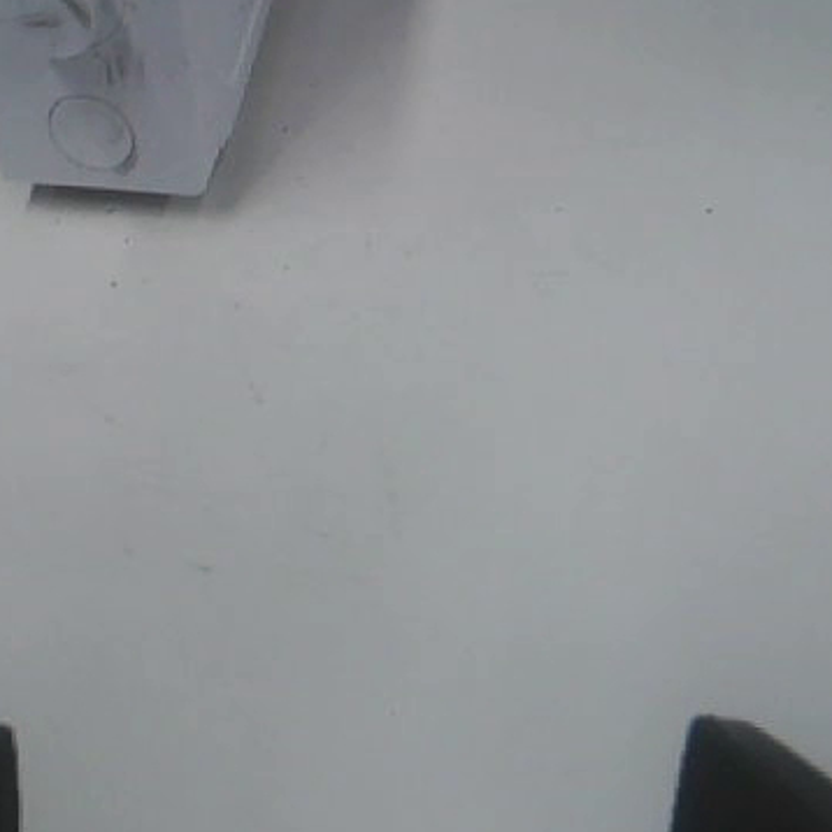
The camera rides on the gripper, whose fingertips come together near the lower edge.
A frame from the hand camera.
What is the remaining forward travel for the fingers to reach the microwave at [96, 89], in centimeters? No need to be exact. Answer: Estimated 40 cm.
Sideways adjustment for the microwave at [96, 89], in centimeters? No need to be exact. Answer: 9 cm left to line up with the microwave at [96, 89].
